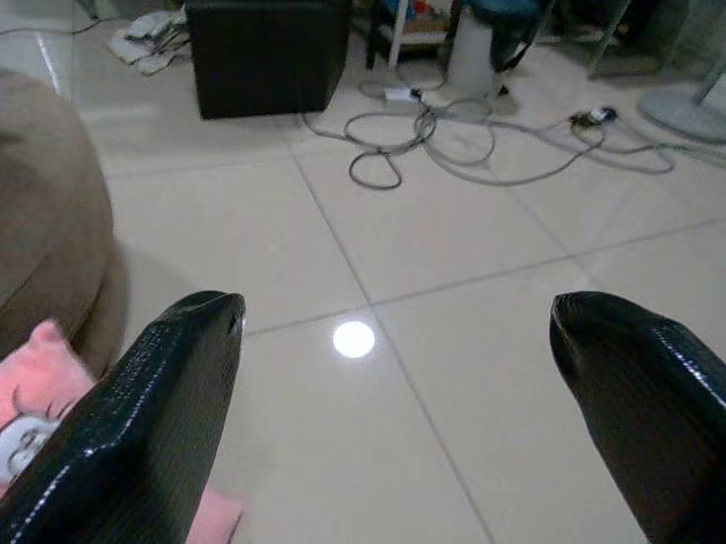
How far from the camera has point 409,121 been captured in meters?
1.452

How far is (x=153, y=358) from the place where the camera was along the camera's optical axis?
0.068 metres

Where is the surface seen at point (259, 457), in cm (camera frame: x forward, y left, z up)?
(72.5, 16.1, -28.8)

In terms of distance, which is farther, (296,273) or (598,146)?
(598,146)

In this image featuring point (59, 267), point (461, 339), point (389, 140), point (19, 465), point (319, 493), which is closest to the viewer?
point (19, 465)

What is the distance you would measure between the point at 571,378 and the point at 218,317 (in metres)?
0.074

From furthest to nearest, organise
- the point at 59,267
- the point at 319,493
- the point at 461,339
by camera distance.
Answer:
the point at 461,339, the point at 319,493, the point at 59,267

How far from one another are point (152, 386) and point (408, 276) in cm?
95.6

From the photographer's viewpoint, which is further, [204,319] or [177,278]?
[177,278]

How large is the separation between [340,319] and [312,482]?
1.009ft

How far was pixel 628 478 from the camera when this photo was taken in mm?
81

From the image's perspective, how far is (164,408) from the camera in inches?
2.48

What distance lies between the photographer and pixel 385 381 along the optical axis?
2.765 ft

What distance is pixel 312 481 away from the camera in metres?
0.711

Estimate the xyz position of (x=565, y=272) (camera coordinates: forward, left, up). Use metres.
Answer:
(1.075, -0.463, 0.000)

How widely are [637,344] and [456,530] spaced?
727mm

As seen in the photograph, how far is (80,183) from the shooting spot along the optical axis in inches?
23.81

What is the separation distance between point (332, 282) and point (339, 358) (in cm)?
17.9

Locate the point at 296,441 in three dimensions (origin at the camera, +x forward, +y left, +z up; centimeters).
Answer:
(75.1, 10.8, -27.3)

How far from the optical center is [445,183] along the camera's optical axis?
1.254m

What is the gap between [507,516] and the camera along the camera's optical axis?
0.716 meters

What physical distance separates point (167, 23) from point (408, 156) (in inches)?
35.11

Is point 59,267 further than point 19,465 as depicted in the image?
Yes
